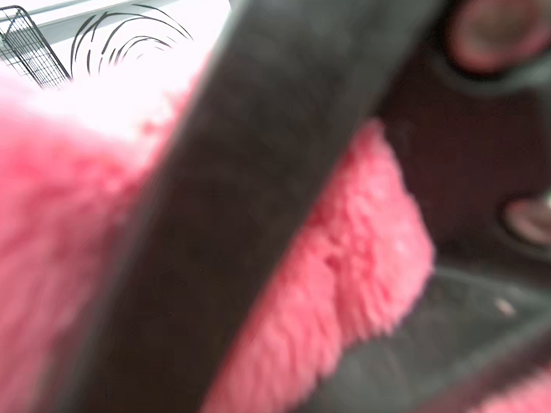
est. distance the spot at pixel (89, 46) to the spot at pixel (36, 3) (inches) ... 3.4
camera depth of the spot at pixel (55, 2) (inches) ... 17.2
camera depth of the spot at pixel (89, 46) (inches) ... 19.8
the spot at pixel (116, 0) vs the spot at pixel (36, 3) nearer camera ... spot at pixel (36, 3)
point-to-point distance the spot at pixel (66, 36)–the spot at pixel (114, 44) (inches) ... 3.1
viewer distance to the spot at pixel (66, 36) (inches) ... 18.8
